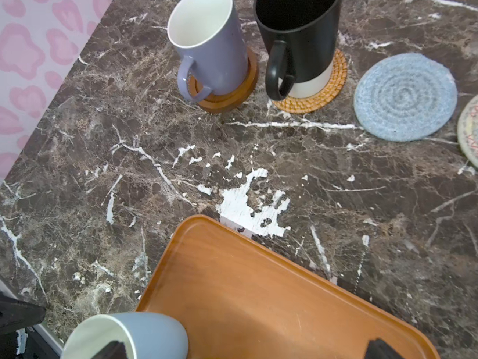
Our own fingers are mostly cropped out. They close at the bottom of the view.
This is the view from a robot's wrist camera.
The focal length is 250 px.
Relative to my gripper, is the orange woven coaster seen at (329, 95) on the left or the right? Right
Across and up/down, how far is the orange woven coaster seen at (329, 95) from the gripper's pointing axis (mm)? 114 mm to the right; 70 mm up
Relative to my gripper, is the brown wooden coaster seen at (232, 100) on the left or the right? Left
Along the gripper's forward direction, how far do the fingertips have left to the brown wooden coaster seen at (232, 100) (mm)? About 323 mm
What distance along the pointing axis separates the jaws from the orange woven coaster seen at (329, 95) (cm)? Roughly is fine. About 29 cm
